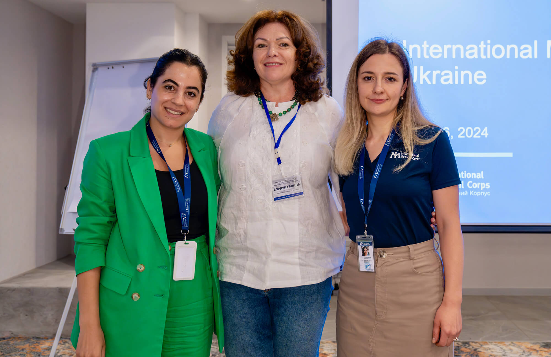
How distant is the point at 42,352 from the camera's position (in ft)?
9.86

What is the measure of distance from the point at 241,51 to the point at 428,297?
48.9 inches

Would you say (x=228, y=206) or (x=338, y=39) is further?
(x=338, y=39)

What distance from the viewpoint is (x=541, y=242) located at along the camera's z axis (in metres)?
3.82

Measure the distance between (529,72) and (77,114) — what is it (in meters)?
5.01

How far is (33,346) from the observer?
3113 mm

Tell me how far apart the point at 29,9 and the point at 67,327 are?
3.40 m

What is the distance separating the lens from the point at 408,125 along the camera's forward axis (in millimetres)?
1433

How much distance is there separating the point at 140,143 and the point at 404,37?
2424 mm

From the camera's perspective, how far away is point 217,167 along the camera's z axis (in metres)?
1.61

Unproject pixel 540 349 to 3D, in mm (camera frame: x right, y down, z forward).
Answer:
(1912, 1229, 2781)

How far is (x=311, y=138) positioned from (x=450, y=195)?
0.55 m

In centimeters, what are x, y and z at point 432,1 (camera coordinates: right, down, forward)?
(121, -136, 298)

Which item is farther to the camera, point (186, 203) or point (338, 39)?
point (338, 39)

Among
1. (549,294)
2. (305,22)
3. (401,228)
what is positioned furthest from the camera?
(549,294)

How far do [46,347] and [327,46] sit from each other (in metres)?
3.27

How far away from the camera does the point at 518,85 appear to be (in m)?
3.07

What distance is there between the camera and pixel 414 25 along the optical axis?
3010mm

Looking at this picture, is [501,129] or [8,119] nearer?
[501,129]

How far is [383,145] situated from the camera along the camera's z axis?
57.2 inches

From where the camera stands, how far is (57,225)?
4.71 meters

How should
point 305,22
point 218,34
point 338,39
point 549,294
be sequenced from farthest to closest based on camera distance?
1. point 218,34
2. point 549,294
3. point 338,39
4. point 305,22

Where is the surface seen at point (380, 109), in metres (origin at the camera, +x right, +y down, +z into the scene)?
(0.40, -0.26, 1.46)
